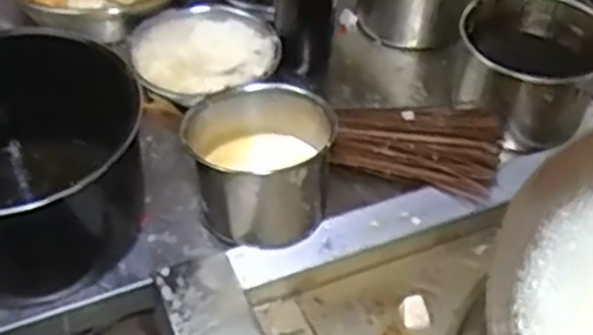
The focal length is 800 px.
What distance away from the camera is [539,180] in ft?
2.05

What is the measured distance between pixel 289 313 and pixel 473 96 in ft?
0.98

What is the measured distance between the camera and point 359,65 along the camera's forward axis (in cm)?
94.0

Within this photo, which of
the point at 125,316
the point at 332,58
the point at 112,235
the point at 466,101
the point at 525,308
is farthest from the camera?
the point at 125,316

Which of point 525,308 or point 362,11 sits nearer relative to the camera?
point 525,308

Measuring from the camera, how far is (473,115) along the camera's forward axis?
0.79 metres

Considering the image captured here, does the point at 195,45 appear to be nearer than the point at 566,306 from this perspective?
No

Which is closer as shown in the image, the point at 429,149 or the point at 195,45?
the point at 429,149

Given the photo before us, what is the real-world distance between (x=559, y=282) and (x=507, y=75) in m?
0.25

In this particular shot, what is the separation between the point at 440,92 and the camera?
89.5 cm

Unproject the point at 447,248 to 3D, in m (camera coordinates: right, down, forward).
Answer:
(0.147, 0.079, 0.781)

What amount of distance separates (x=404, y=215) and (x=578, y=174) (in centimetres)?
17.9

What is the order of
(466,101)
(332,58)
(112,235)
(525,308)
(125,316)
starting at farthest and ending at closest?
1. (125,316)
2. (332,58)
3. (466,101)
4. (112,235)
5. (525,308)

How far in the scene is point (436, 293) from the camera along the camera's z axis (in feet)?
2.48

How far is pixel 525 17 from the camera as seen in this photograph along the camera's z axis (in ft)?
2.79

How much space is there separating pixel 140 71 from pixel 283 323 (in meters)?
0.31

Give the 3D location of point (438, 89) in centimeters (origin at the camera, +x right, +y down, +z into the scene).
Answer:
(15.8, -8.6, 89.4)

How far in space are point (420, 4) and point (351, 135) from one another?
214 mm

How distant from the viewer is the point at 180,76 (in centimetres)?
85.0

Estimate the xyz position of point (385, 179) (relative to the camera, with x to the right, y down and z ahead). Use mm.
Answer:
(87, 12, 785)

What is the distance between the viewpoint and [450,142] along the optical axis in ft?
2.49

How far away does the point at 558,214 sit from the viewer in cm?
63.2

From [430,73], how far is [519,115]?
0.14 m
